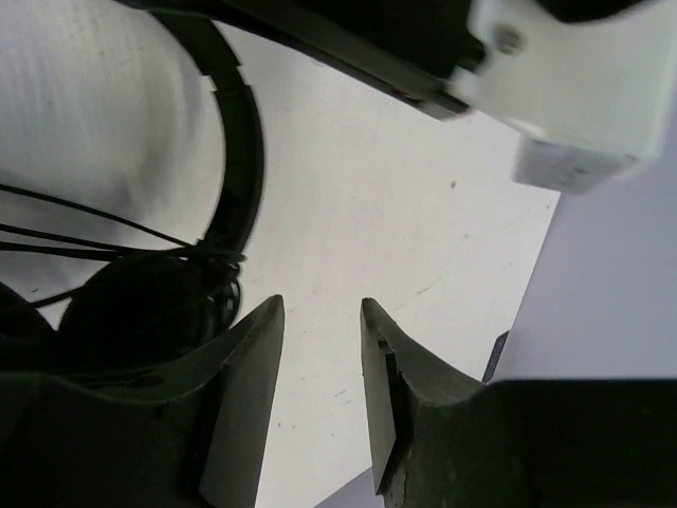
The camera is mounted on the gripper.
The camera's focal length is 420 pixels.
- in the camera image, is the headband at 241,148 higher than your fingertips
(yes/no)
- Yes
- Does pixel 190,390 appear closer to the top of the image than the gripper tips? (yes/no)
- No
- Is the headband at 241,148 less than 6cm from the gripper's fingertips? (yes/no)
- No
